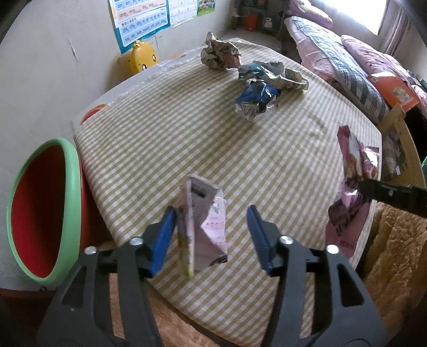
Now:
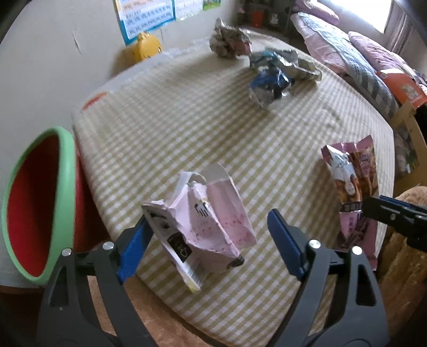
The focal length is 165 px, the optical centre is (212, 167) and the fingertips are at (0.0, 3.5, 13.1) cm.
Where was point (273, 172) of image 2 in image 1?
[255, 181]
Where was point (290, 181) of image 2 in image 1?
[271, 188]
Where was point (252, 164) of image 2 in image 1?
[236, 174]
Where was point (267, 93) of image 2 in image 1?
[252, 107]
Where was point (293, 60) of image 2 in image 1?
[280, 72]
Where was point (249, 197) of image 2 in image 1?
[234, 203]
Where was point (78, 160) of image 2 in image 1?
[81, 170]
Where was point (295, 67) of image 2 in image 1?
[281, 79]
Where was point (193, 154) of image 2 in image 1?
[184, 165]
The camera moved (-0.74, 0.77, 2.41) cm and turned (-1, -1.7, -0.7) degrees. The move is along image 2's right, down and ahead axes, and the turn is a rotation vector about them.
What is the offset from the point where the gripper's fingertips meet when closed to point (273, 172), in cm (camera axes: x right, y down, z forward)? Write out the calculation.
Same point in image 1: (255, 181)
Lens distortion: too large to triangulate
Depth by eye ~ 16.6 cm
Right of the camera ~ 6.5 cm
Down from the camera ~ 0.5 cm
From the fingertips = (right, down, depth) - fingertips = (6.5, 0.5, 16.6) - (0.0, 3.5, 13.1) = (6.5, -3.0, 3.5) cm
Between the fingers? no
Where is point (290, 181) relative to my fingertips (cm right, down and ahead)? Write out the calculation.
Same point in image 1: (271, 188)
Lens distortion: too large to triangulate
Depth by eye ~ 16.1 cm
Right of the camera ~ 8.3 cm
Down from the camera ~ 1.5 cm
From the fingertips = (right, down, depth) - fingertips = (8.3, 1.5, 16.1) - (0.0, 3.5, 13.1) = (8.3, -2.0, 3.0) cm
Between the fingers? no
